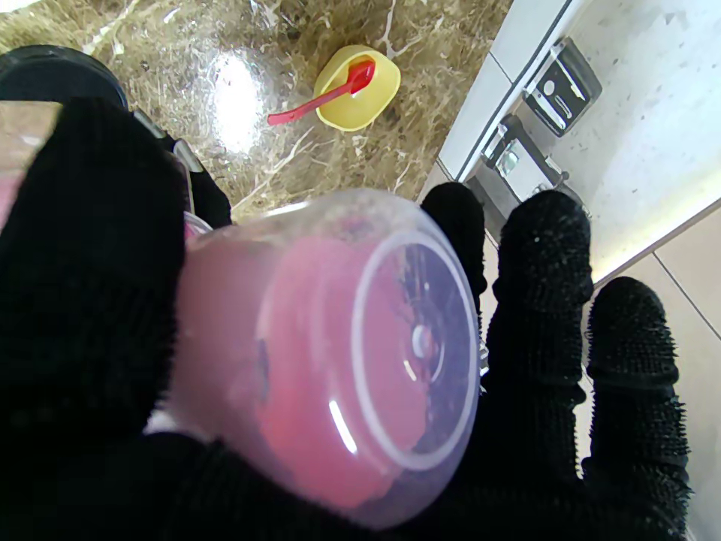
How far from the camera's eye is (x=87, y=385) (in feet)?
0.170

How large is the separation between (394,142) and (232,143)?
0.874 feet

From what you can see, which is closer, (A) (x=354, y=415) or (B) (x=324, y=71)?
(A) (x=354, y=415)

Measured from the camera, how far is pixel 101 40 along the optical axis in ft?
1.046

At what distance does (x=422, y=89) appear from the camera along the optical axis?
0.566 meters

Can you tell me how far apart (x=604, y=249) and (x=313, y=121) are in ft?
1.509

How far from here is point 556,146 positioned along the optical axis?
61.6 cm

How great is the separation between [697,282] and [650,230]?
0.088 metres

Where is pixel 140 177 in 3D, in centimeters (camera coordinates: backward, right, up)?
(-6.5, -3.3, 1.4)

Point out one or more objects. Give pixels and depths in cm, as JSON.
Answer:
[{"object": "cup", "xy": [334, 353], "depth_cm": 6.7}]

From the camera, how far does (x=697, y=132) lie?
44.4 cm

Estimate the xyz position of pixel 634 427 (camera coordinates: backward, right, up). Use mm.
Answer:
(-99, 71, -40)

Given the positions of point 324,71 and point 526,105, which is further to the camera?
point 526,105

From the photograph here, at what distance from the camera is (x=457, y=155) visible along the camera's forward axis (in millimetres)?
805

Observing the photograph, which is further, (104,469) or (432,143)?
(432,143)

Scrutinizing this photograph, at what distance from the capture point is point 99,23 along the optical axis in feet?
1.014

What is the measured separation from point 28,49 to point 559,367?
1.251 ft

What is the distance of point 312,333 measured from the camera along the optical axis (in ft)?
0.220
